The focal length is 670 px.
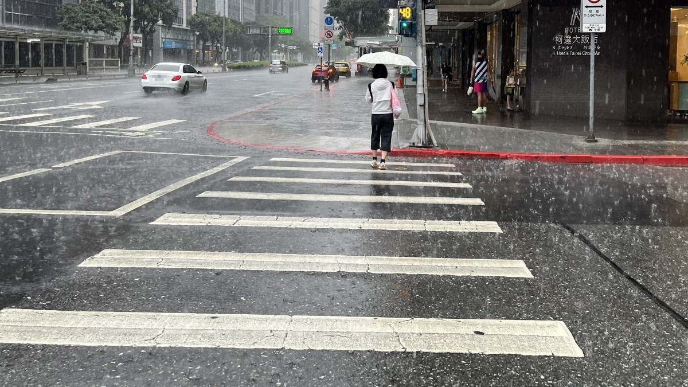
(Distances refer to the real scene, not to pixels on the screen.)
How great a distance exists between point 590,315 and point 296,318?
2048 mm

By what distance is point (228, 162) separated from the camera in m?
12.0

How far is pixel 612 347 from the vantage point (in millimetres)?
4141

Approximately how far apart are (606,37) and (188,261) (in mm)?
17699

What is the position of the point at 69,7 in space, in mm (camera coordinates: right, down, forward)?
(-25232, -17138, 61938)

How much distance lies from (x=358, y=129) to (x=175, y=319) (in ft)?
45.2

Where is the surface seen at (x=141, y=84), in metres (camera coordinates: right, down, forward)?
(-8.89, -4.79, 29.62)

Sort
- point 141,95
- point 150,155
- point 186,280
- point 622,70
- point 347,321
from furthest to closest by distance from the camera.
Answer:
point 141,95, point 622,70, point 150,155, point 186,280, point 347,321

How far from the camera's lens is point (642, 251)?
21.0 ft

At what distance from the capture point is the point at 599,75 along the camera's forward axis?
798 inches

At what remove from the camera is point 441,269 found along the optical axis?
5.76 m

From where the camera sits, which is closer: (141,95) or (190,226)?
(190,226)

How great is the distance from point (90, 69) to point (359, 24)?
32.3m

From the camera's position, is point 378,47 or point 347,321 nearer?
point 347,321

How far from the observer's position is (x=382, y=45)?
5959 cm

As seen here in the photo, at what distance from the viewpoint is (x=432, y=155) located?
13.7 m

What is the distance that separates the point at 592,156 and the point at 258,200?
24.0 ft

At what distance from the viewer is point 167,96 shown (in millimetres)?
29734

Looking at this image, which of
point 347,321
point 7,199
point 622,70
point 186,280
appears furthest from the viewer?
point 622,70

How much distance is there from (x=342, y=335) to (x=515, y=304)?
140cm

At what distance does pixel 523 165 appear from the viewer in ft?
40.5

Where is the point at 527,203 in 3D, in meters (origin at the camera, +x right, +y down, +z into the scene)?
(2.38, 0.13, 8.73)

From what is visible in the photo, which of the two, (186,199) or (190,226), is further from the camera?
(186,199)
